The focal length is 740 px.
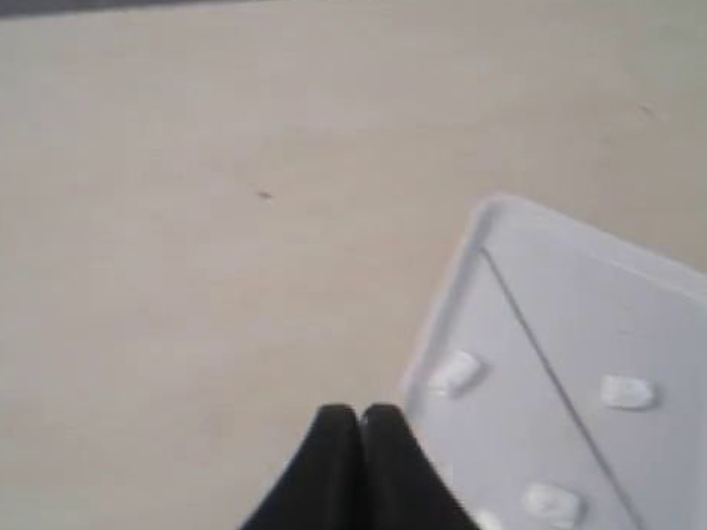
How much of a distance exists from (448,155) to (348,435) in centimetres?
48.1

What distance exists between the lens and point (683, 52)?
2.259 feet

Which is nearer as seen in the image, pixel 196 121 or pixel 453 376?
pixel 453 376

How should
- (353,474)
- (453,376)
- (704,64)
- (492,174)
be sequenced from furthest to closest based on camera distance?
(704,64) > (492,174) > (453,376) > (353,474)

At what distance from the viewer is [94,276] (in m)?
0.464

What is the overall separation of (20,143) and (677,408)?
18.24 inches

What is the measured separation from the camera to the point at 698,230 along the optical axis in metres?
0.557

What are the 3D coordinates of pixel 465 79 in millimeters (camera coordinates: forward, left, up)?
(620, -93, 154)

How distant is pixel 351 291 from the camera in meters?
0.483

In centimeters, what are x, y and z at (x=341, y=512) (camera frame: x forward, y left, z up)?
(8.5, 0.1, -2.8)

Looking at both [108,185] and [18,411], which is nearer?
[18,411]

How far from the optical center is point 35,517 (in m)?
0.383

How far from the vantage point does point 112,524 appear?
1.265 ft

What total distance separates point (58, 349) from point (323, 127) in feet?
0.813

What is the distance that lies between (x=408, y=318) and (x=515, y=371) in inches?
2.93

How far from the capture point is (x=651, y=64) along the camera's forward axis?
67.2 centimetres

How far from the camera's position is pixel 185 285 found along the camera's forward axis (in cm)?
46.9

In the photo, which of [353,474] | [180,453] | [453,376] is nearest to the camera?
[353,474]

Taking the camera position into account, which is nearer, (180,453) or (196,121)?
(180,453)

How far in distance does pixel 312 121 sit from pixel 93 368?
9.64 inches

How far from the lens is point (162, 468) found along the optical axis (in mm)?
405

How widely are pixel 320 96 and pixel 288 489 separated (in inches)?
20.36

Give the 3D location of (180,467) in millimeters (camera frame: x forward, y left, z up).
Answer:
(407, 94, -110)
